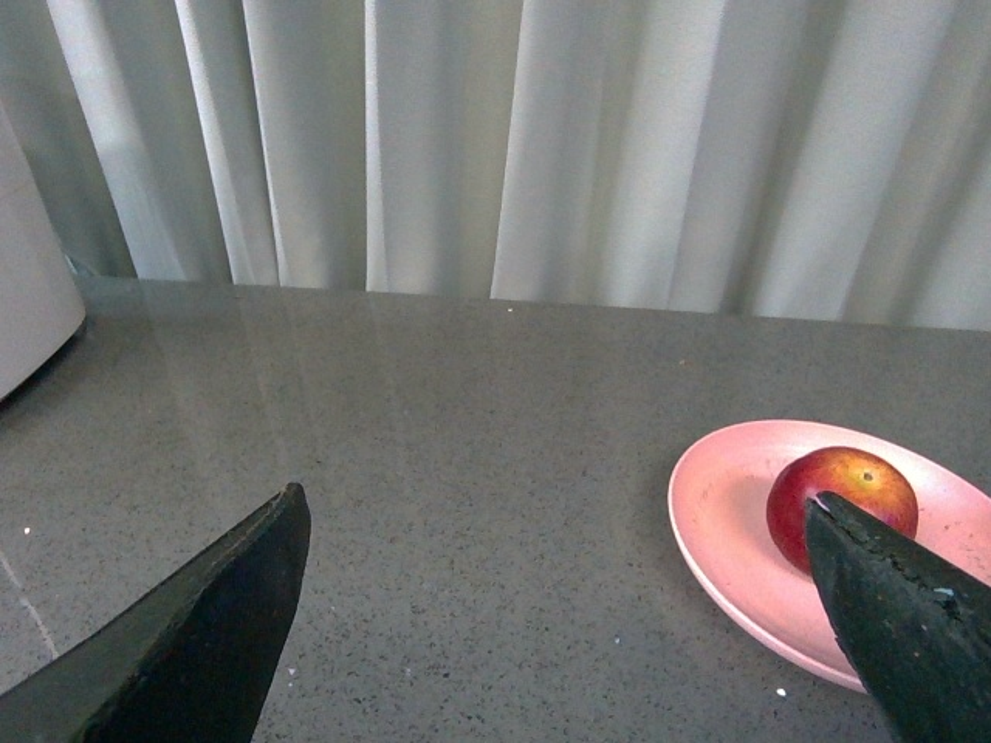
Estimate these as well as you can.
To get rid of the part of the plate at pixel (723, 475) with a single half-width crop, which side should I cut away, right or left? Return JSON.

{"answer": "right"}

To tow the plate at pixel (723, 475) toward the nearer side edge of the picture, do you pull it left? Return JSON.

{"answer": "no"}

